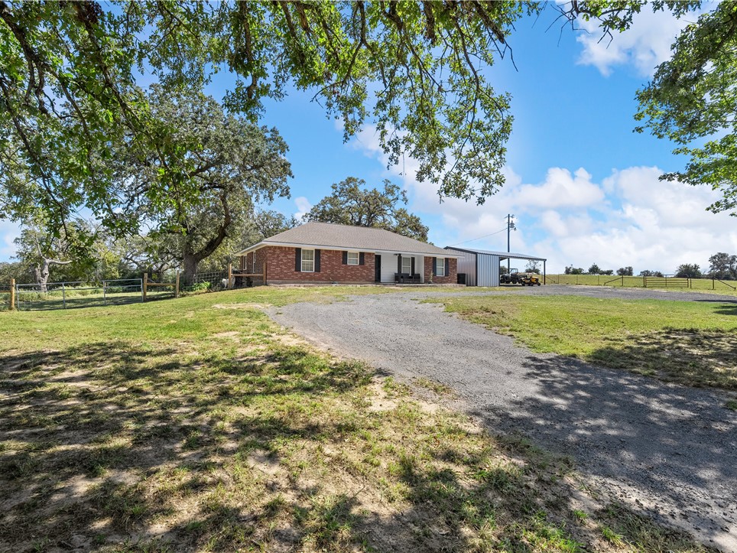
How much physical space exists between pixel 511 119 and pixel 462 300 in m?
8.03

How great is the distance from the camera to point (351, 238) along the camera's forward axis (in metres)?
26.5

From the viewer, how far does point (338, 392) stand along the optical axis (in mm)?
4324

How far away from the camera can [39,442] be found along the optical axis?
294cm

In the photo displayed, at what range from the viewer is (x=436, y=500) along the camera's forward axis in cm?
237

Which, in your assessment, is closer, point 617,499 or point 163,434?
point 617,499

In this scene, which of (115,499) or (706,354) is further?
(706,354)

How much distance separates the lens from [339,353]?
6.26m

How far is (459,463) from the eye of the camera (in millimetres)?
2843

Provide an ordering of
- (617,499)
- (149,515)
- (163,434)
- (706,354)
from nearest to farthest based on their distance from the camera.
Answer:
(149,515)
(617,499)
(163,434)
(706,354)

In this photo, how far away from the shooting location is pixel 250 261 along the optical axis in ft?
87.2

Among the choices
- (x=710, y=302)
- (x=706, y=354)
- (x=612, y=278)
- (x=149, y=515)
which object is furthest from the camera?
(x=612, y=278)

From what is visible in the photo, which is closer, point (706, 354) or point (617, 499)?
point (617, 499)

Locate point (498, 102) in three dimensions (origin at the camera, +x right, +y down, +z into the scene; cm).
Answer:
(249, -333, 652)

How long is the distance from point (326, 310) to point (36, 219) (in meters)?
8.33

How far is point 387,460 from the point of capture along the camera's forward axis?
285 cm

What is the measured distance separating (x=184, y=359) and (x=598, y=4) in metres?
8.23

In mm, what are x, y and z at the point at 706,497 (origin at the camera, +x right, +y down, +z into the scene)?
(2483, 1628, 2517)

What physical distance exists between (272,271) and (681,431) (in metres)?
20.8

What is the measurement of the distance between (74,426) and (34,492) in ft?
3.95

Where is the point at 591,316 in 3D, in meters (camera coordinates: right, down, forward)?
(6.83, 1.22, 10.46)

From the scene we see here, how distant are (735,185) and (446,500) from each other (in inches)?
627

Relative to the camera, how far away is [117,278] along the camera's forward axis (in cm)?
4439
